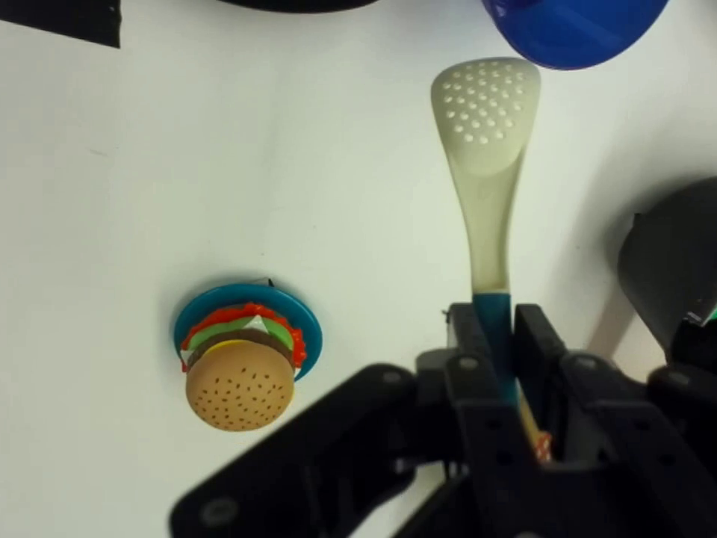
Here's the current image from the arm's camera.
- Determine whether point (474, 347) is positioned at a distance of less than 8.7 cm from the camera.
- No
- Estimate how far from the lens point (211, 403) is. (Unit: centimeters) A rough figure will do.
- 34 cm
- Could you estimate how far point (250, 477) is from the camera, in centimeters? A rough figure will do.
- 9 cm
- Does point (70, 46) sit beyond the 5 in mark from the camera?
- Yes
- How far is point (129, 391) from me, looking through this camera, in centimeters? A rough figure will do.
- 42 cm
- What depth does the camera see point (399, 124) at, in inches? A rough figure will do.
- 13 in
